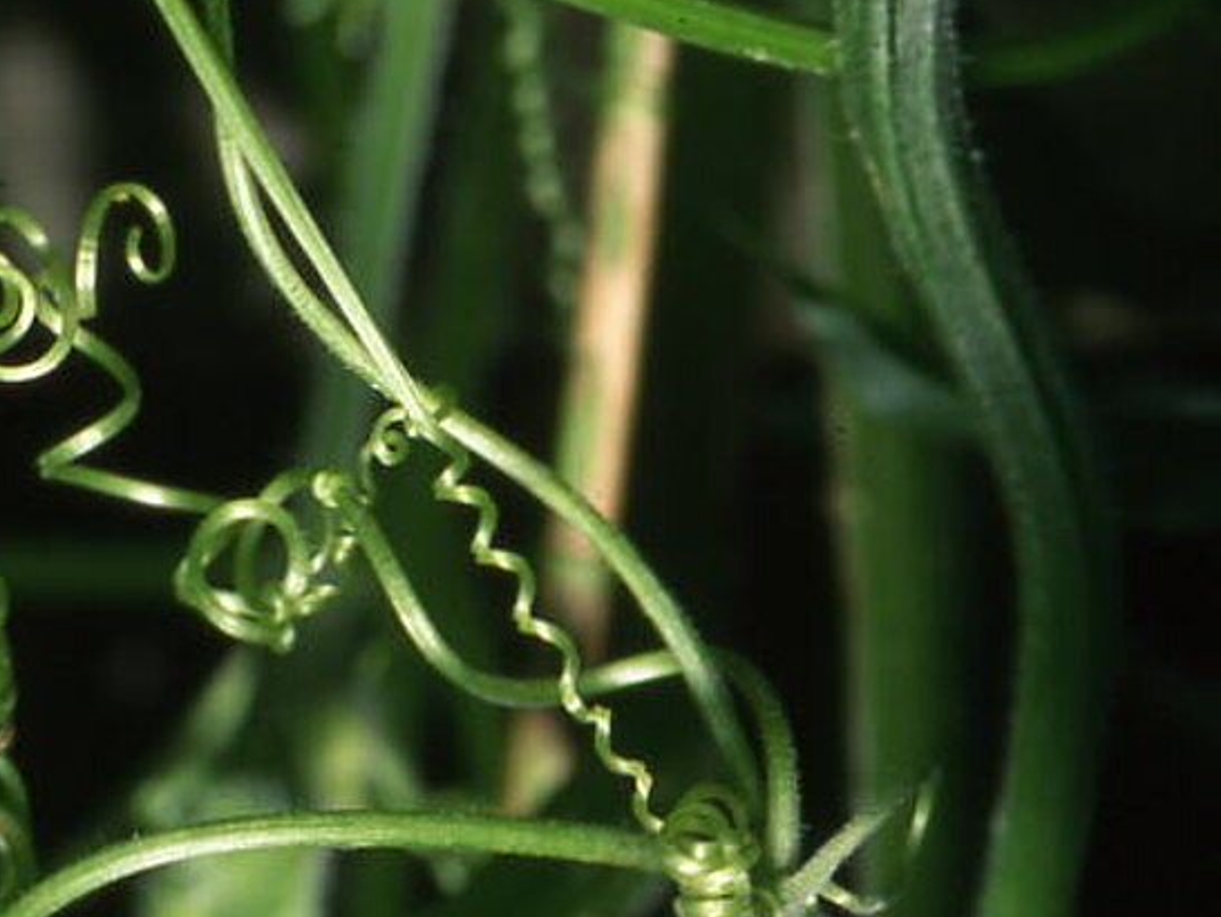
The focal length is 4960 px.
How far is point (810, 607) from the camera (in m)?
1.009
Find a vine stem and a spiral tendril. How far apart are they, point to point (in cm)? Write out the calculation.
Vine stem: at (980, 350), depth ≈ 70.4 cm
Spiral tendril: at (522, 604), depth ≈ 66.5 cm
Gap across the image ≈ 7.2 cm
Depth gap = 70.4 − 66.5 = 3.9 cm
Straight-line distance = √(gap across the image² + depth gap²) = √(7.2² + 3.9²) = 8.2 cm
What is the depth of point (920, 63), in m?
0.679
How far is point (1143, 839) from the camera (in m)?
0.921
